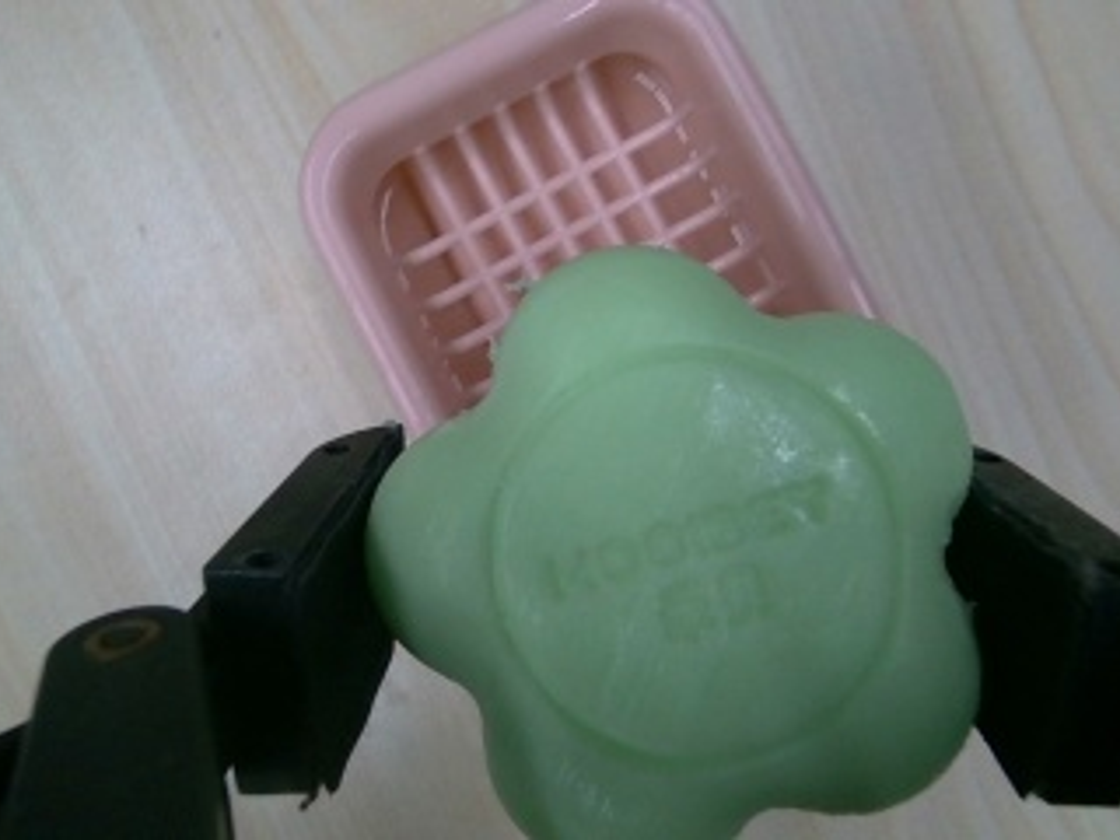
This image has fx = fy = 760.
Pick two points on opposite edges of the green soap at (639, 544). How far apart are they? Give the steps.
Real span ≈ 5.7 cm
Edge pixels: (369, 556), (945, 531)
Apparent span = √((945 - 369)² + (556 - 531)²) = 577 px
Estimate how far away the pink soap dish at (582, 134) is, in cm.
13.2
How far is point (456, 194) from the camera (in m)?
0.147
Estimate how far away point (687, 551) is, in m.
0.067
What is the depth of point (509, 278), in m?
0.148
